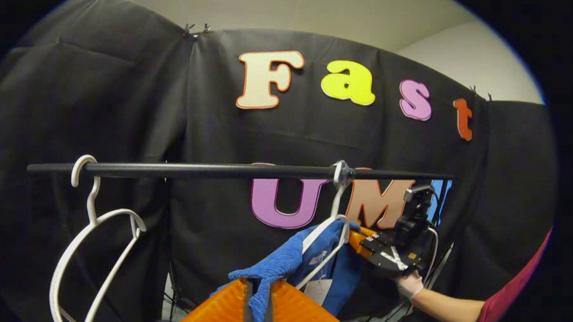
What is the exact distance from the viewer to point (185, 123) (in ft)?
2.44

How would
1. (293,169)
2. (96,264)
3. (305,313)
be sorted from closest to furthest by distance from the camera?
(305,313), (293,169), (96,264)

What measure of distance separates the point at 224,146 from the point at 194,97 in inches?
11.10

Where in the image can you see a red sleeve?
[505,307]

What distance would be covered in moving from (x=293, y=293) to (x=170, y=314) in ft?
4.58

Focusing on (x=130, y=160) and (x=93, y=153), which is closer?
(x=93, y=153)

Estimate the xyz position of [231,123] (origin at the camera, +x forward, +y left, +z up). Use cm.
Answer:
(75.1, 20.9, 17.1)

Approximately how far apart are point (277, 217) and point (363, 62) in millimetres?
844

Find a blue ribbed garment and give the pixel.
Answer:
[315, 255]

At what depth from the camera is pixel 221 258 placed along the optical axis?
0.79 m

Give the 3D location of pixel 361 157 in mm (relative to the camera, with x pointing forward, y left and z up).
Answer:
(763, -299, 20)

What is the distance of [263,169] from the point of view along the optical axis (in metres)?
0.23

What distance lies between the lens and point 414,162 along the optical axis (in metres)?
0.76

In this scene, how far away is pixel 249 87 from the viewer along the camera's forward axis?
743mm

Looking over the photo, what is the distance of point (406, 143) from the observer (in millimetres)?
760

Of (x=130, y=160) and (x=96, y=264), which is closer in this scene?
(x=96, y=264)

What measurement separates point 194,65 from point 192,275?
1.17 meters

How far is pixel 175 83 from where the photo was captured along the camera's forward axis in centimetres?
69.0

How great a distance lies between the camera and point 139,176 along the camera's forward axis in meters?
0.17

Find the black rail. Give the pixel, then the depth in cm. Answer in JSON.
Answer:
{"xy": [209, 171], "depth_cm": 20.1}
